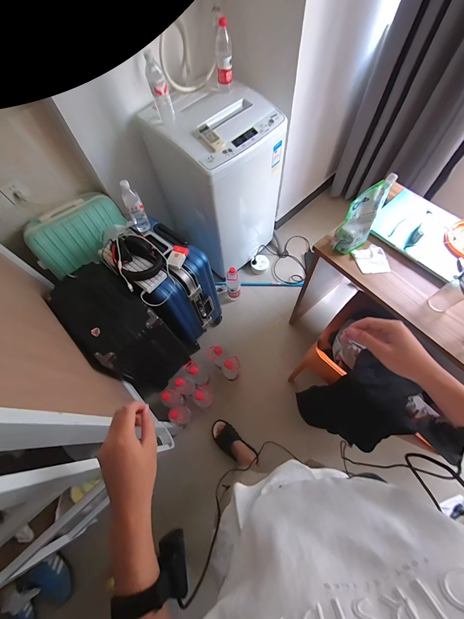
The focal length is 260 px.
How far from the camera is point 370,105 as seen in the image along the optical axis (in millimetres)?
1552

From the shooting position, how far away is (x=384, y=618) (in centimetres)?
18.0

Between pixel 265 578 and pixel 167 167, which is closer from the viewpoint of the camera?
pixel 265 578

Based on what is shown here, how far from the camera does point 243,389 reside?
1.61m

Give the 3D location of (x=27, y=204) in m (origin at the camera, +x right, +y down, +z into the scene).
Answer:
(-0.959, -0.493, 1.210)

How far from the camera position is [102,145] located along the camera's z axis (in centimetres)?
115.4

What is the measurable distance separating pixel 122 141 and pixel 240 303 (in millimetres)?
1087

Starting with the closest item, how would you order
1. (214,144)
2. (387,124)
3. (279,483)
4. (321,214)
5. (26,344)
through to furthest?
1. (279,483)
2. (26,344)
3. (214,144)
4. (387,124)
5. (321,214)

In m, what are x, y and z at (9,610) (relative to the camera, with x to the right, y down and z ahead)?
(-0.963, 1.304, 1.118)

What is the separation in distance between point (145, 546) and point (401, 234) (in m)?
1.09

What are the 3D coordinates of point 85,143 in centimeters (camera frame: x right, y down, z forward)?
(-63.5, -71.6, 111.6)

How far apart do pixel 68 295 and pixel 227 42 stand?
1189mm

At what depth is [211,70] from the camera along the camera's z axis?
3.909 feet

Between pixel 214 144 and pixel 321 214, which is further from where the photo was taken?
pixel 321 214

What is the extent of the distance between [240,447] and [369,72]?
84.29 inches

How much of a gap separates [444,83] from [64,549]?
2.94m

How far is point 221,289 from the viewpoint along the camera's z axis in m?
1.75

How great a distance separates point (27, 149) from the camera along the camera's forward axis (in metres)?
1.11

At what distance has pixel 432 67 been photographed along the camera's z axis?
1269 mm

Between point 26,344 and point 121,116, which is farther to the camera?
point 121,116

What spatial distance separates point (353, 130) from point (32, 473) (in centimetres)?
222.0

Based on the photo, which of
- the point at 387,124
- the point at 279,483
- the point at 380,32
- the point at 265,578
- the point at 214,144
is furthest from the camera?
the point at 387,124

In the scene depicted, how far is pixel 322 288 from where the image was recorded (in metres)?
1.68
